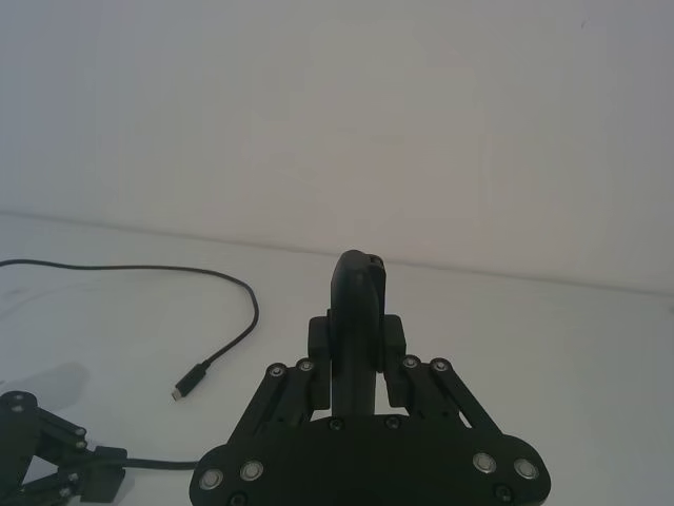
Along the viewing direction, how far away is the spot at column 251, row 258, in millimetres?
531 mm.
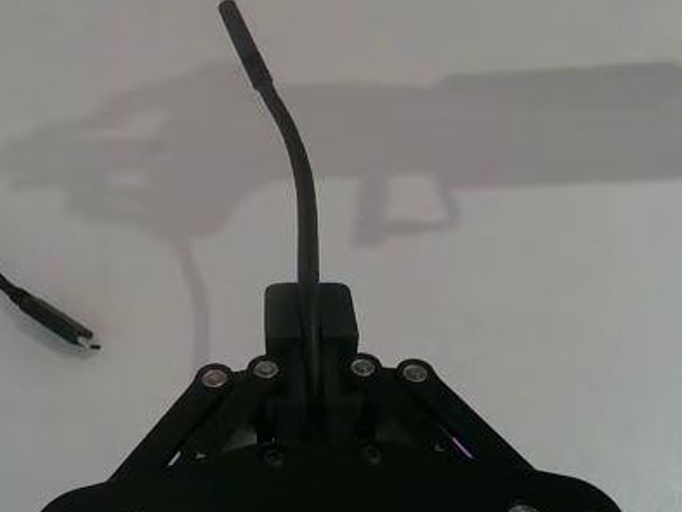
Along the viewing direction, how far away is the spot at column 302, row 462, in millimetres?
112 mm.
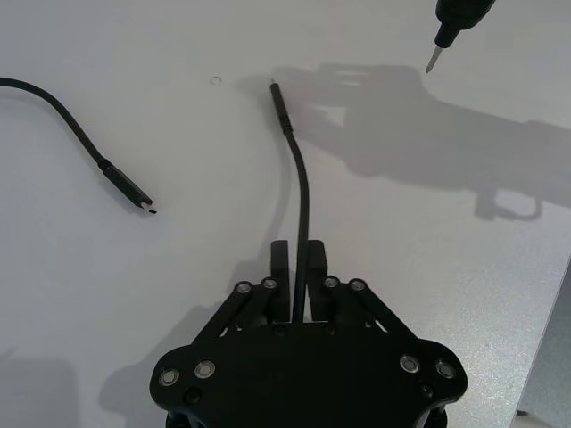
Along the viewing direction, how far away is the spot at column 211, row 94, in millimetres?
240 mm.
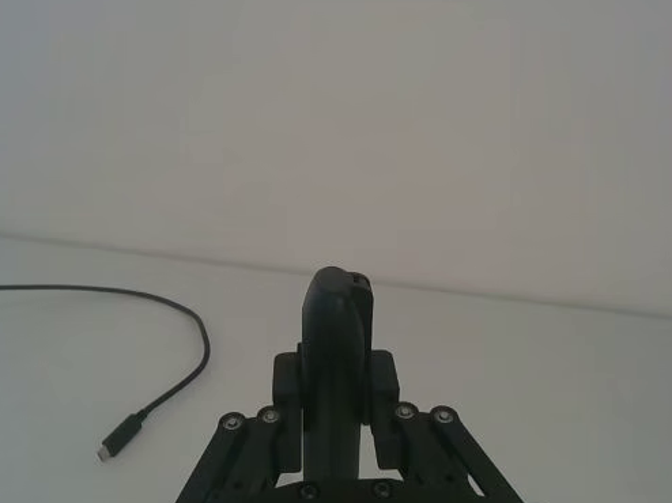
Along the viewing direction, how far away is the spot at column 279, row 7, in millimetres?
486 mm.
